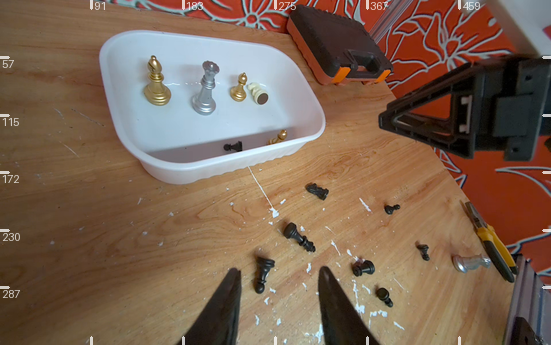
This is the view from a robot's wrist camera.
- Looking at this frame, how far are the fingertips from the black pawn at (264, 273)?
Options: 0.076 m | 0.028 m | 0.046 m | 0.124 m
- 0.124 m
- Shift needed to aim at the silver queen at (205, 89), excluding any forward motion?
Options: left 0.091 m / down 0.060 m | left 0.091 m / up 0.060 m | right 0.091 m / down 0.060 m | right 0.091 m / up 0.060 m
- left 0.091 m / up 0.060 m
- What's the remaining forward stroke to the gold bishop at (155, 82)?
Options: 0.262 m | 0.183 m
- 0.183 m
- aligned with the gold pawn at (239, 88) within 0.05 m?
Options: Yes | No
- No
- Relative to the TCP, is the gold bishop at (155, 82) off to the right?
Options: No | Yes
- No
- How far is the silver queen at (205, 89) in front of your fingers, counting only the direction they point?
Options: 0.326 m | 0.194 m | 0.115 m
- 0.194 m
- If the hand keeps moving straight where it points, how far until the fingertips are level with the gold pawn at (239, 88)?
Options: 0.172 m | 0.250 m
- 0.250 m
